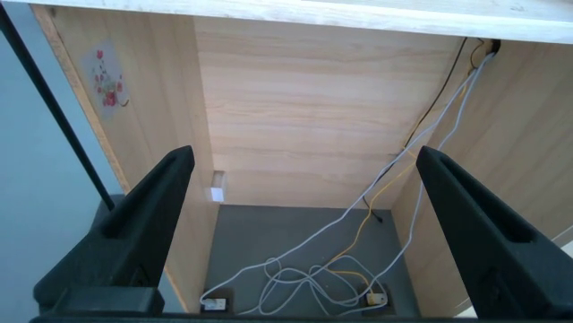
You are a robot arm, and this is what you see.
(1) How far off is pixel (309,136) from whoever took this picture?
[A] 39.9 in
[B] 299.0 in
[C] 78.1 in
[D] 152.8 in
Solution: [A] 39.9 in
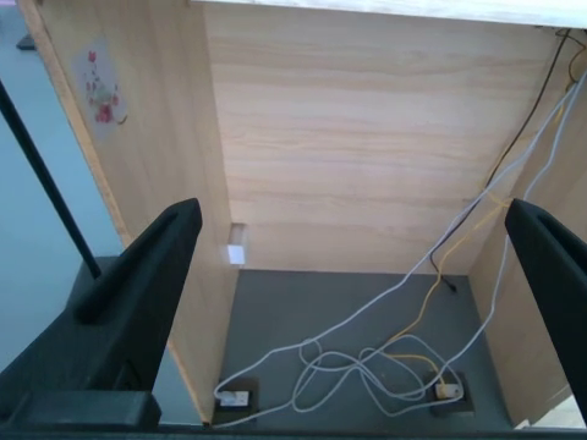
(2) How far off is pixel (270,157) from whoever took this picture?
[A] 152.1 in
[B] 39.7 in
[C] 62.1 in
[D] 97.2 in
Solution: [B] 39.7 in
